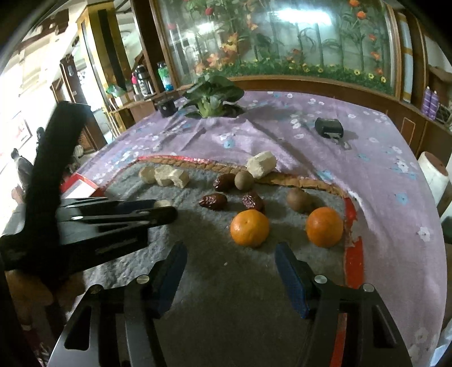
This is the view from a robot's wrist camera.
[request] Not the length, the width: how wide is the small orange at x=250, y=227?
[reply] 3.4 cm
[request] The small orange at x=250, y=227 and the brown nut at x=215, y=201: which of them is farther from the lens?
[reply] The brown nut
